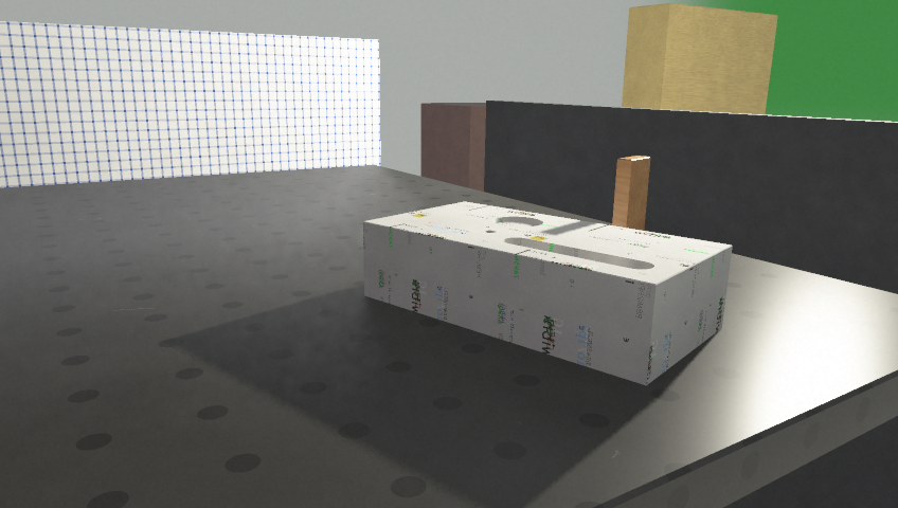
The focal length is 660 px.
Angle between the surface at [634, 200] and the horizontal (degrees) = 90
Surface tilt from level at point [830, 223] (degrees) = 90
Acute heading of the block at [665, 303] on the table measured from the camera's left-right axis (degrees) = 41
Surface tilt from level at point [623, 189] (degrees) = 89
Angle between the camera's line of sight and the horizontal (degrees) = 15
